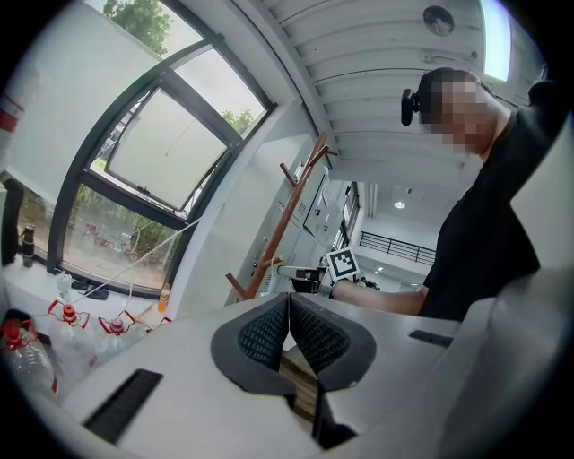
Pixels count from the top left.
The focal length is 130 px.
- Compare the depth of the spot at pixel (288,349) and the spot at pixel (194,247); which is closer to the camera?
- The spot at pixel (194,247)
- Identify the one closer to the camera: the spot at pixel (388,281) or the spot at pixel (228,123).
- The spot at pixel (228,123)
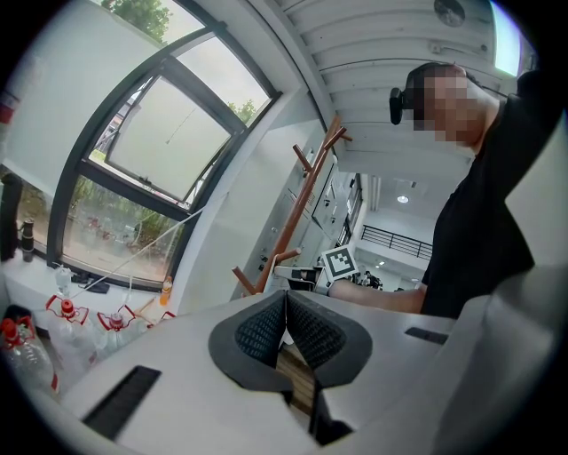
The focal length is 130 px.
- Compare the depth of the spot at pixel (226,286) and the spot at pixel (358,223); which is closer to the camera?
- The spot at pixel (226,286)
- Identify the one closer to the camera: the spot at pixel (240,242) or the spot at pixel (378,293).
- The spot at pixel (378,293)
